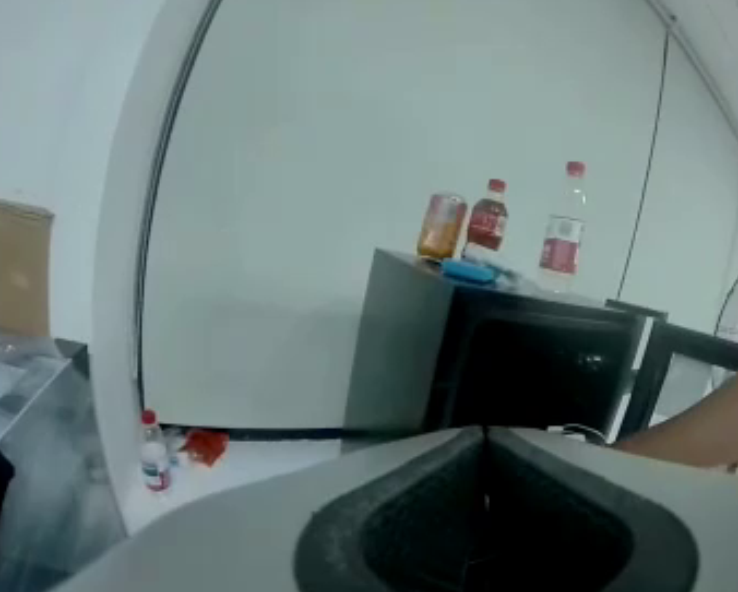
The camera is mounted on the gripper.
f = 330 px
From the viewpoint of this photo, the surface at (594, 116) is 88.8cm away.
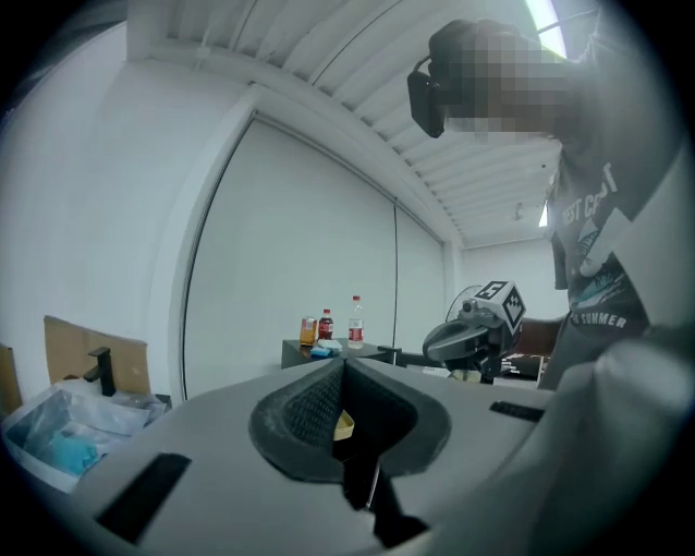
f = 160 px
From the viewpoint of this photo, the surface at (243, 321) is 77.4cm away.
